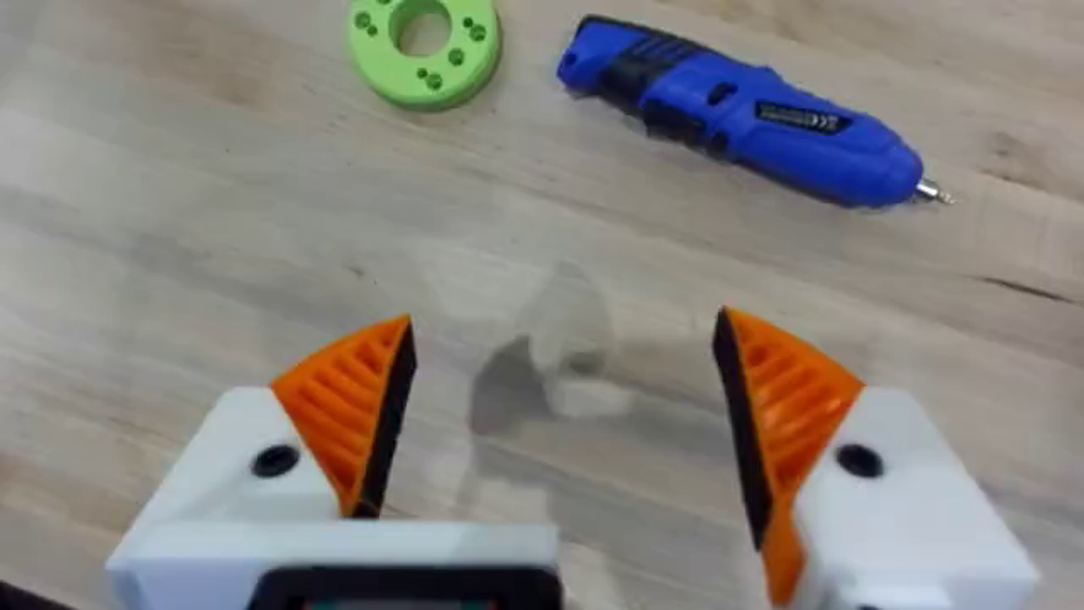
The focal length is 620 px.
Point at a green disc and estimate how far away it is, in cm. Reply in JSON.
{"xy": [427, 83], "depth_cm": 36.2}
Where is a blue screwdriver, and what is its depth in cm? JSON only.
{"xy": [717, 102], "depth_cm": 33.1}
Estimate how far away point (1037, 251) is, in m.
0.357
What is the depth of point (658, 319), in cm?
36.4
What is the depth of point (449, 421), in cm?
36.5
